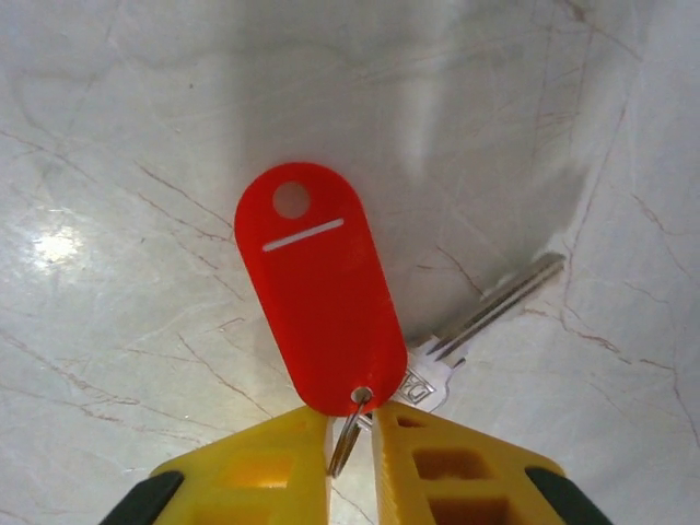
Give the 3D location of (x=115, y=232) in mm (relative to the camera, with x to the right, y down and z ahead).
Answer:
(-39, -5, 73)

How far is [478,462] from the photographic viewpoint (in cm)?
6.8

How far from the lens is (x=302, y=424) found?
8.0 cm

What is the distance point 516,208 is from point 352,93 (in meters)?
0.037

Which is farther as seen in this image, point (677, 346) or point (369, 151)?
point (677, 346)

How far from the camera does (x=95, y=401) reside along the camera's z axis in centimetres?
8.5

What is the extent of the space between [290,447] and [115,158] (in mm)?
55

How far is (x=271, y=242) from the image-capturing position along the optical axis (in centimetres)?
7.2

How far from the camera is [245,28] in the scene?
0.064 metres

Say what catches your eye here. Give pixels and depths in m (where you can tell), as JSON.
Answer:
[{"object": "small split ring", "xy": [346, 435]}, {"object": "silver blade", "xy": [498, 301], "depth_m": 0.088}]

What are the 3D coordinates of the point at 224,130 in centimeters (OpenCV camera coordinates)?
(-1.9, -2.1, 6.9)

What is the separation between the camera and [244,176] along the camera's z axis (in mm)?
72

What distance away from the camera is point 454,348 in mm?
91

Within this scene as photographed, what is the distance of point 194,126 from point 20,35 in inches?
1.02

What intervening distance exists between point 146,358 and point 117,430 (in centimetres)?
1.9

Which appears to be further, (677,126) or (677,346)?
(677,346)

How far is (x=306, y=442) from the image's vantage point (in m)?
0.073
